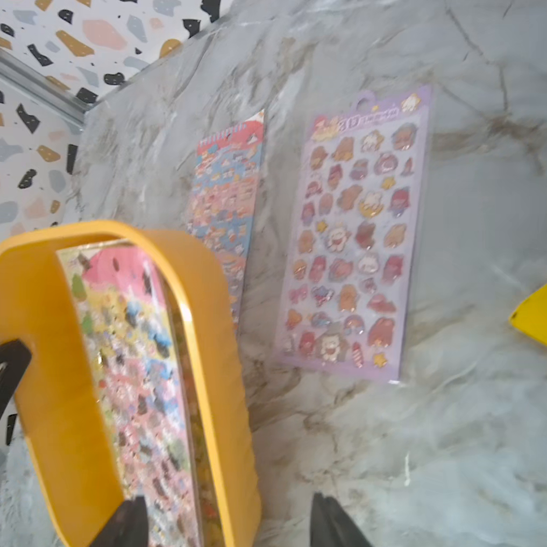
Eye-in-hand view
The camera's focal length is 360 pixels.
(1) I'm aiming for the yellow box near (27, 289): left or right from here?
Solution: left
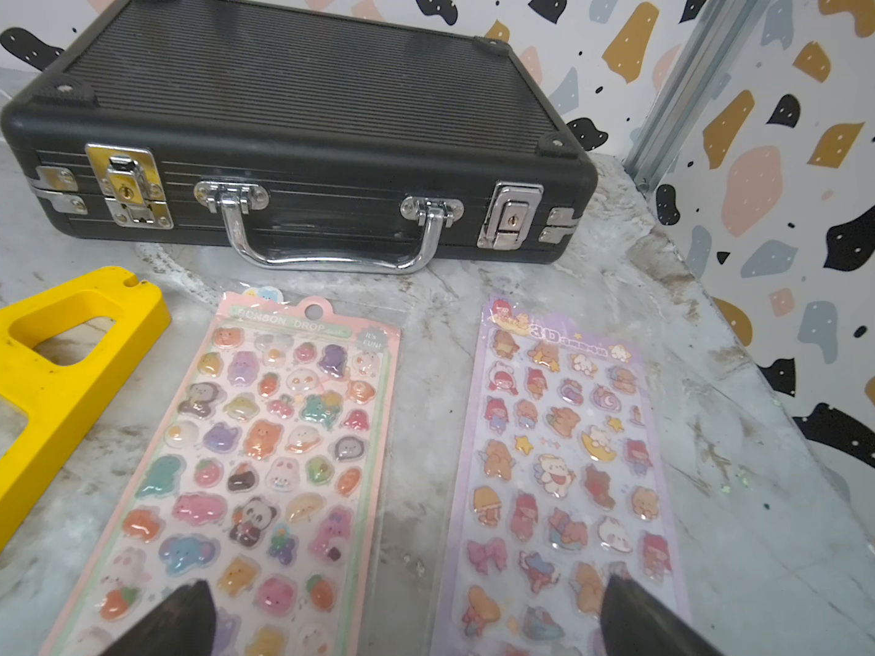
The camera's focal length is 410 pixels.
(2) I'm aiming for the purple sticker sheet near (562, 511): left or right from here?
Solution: right
